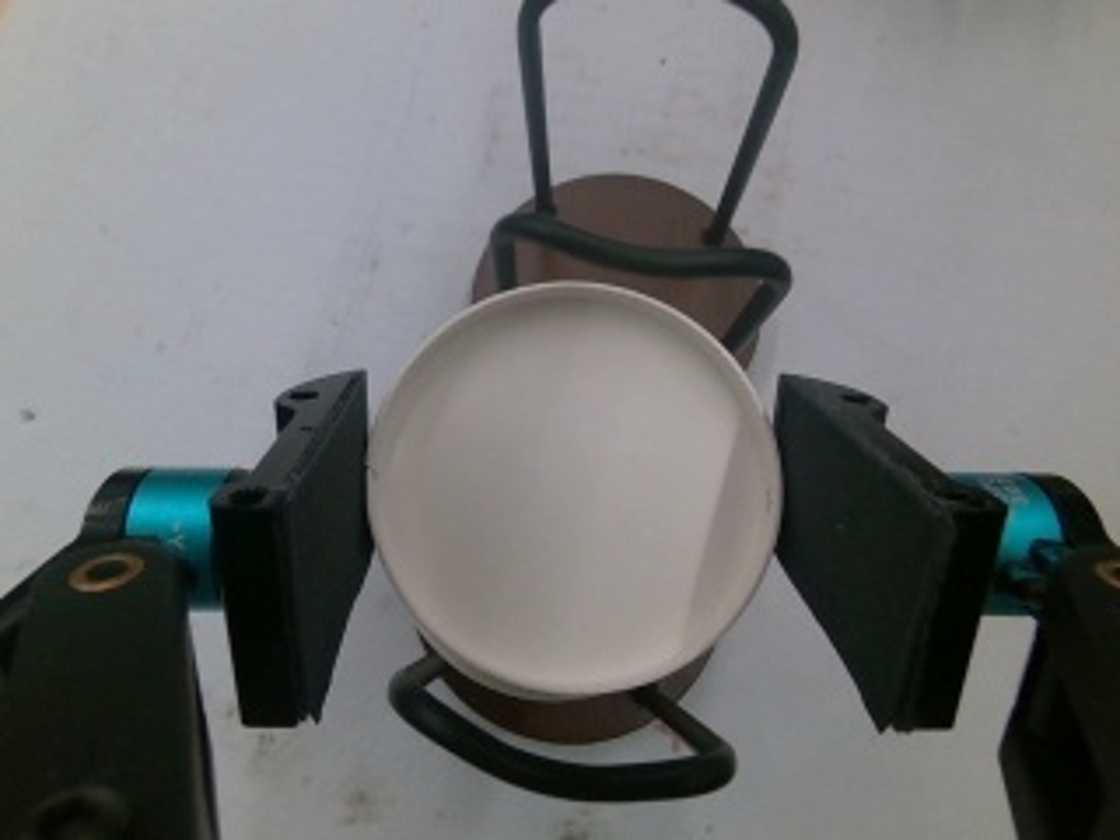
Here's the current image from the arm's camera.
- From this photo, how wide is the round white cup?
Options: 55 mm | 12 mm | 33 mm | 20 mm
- 55 mm
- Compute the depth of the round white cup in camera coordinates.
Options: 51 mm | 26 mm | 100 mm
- 100 mm
